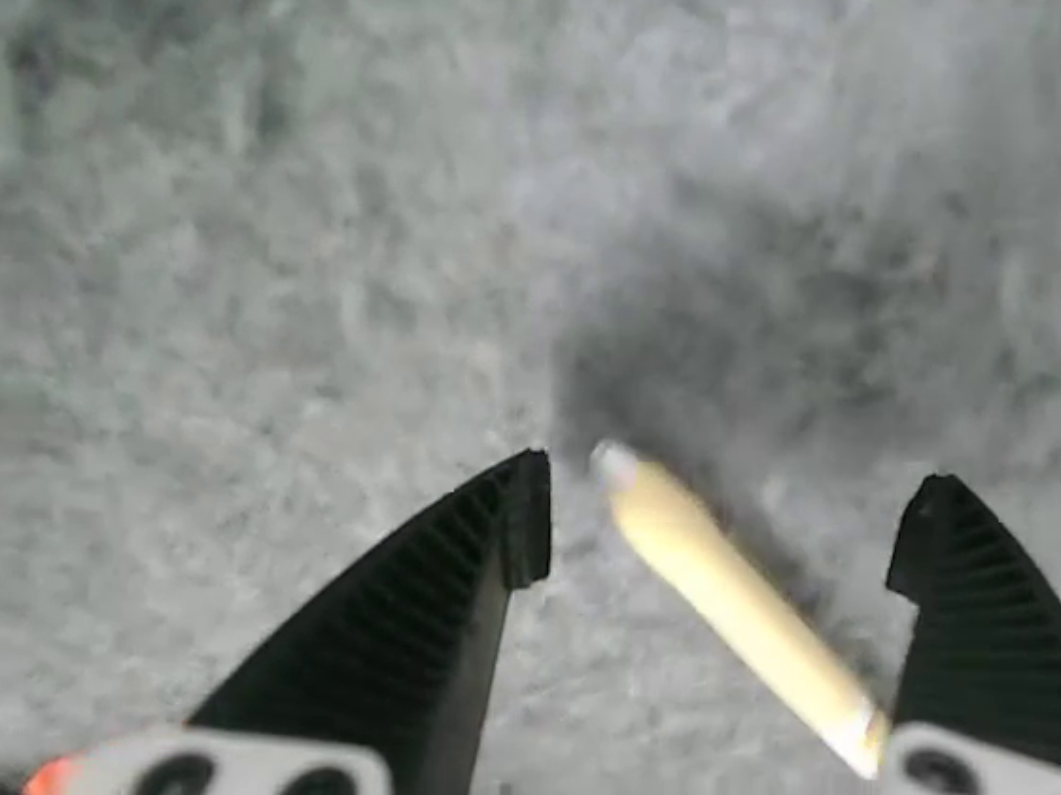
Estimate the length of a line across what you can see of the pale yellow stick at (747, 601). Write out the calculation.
True size ≈ 1.2 cm
Opposite edges: (716, 632), (769, 581)
Size in the image = √((769 - 716)² + (632 - 581)²) = 74 px
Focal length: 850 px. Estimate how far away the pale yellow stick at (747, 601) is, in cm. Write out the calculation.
Distance from the camera = focal length · true size / size in the image = 850 · 1.2 / 74 = 13.8 cm
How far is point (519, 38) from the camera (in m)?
0.095
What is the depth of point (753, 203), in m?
0.104
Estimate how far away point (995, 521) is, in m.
0.108
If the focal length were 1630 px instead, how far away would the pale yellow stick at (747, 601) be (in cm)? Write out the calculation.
Distance from the camera = focal length · true size / size in the image = 1630 · 1.2 / 74 = 26.4 cm
